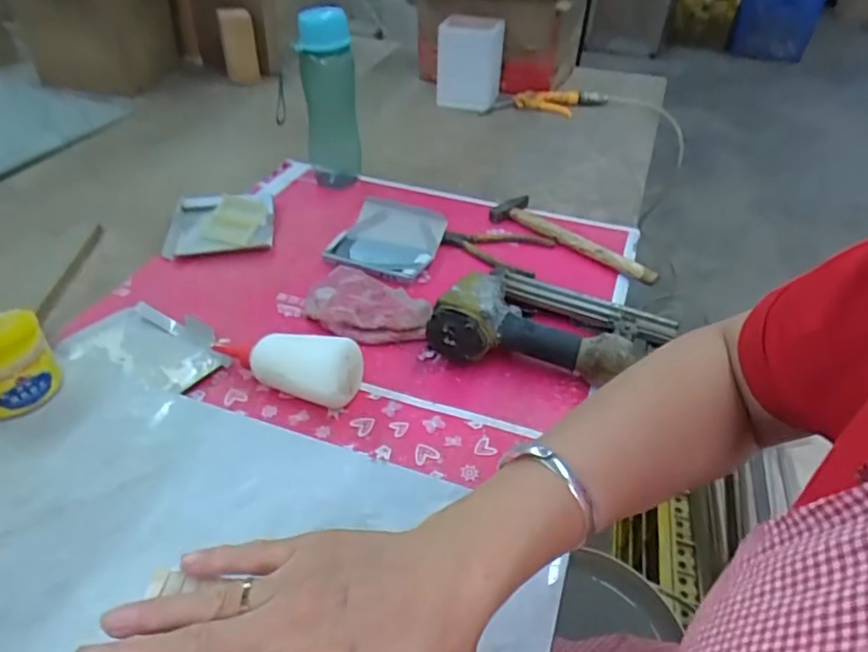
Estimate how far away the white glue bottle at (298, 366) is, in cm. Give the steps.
Edges: (214, 350), (363, 358)
Real size across the line of sight ≈ 14.4 cm
Apparent size = sqrt((363 - 214)^2 + (358 - 350)^2) = 149 px
Focal length ≈ 590 px
Depth = focal length * real size / apparent size = 590 * 14.4 / 149 = 57.0 cm
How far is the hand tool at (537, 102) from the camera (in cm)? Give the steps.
Edges: (493, 104), (606, 104)
Real size across the line of sight ≈ 23.1 cm
Apparent size = 606 - 493 = 113 px
Depth = focal length * real size / apparent size = 590 * 23.1 / 113 = 120.6 cm
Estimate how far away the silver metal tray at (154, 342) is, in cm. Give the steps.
Edges: (55, 347), (230, 362)
Real size across the line of sight ≈ 18.2 cm
Apparent size = sqrt((230 - 55)^2 + (362 - 347)^2) = 176 px
Depth = focal length * real size / apparent size = 590 * 18.2 / 176 = 61.0 cm
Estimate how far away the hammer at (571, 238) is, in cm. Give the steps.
Edges: (492, 207), (658, 274)
Real size across the line of sight ≈ 24.1 cm
Apparent size = sqrt((658 - 492)^2 + (274 - 207)^2) = 179 px
Depth = focal length * real size / apparent size = 590 * 24.1 / 179 = 79.4 cm
